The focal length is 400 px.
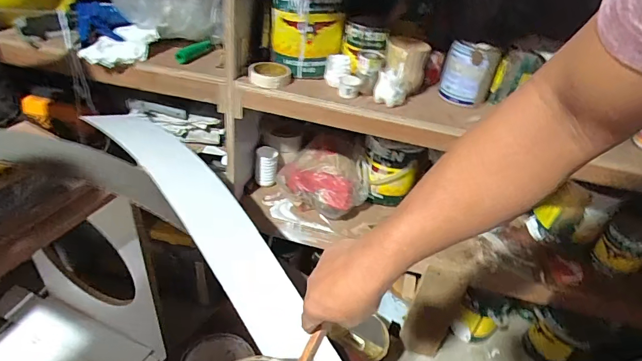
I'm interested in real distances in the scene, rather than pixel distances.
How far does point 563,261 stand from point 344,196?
0.614 m

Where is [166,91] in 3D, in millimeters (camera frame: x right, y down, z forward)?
(-358, -206, 927)

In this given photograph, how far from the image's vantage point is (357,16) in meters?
0.925

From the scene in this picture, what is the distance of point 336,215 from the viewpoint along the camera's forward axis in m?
1.061

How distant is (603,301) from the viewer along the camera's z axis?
1.146 meters

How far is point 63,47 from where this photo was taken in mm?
936

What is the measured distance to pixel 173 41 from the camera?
98.3 centimetres

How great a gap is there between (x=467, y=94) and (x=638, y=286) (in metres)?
0.774

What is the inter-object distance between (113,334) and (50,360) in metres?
0.166

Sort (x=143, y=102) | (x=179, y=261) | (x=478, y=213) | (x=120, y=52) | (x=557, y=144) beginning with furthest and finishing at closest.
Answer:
(x=179, y=261)
(x=143, y=102)
(x=120, y=52)
(x=478, y=213)
(x=557, y=144)

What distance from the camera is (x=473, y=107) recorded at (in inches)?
34.87

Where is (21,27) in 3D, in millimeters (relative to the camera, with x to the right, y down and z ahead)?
(-676, -345, 903)

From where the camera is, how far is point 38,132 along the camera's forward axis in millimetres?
780

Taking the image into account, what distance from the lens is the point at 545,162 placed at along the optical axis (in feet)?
1.137

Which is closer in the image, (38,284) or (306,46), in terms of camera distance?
(306,46)

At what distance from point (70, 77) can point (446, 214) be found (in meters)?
0.997

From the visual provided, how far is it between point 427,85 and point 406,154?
0.177 meters

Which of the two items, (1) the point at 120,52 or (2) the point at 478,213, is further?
(1) the point at 120,52

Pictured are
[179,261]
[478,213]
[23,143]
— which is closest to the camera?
[478,213]

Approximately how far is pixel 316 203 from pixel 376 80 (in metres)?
0.350

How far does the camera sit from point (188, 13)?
3.002 ft

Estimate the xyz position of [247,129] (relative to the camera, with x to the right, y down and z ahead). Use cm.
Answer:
(-19.3, -13.5, 105.3)

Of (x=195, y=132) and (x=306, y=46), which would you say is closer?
(x=306, y=46)
